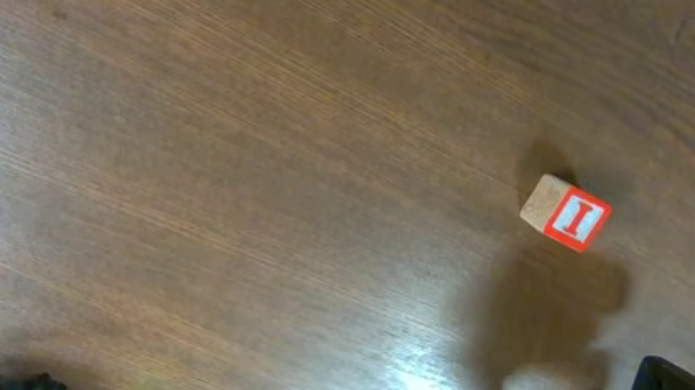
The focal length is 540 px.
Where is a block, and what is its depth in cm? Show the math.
Location: (565, 211)
Opposite edges: (531, 195), (598, 230)
Span in pixels = √((598 - 531)² + (230 - 195)²) = 76 px
True span ≈ 4.1 cm
Depth = focal length · true span / span in pixels = 540 · 4.1 / 76 = 29.1 cm
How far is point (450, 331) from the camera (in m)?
0.344
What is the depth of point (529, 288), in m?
0.340
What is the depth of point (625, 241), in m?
0.336
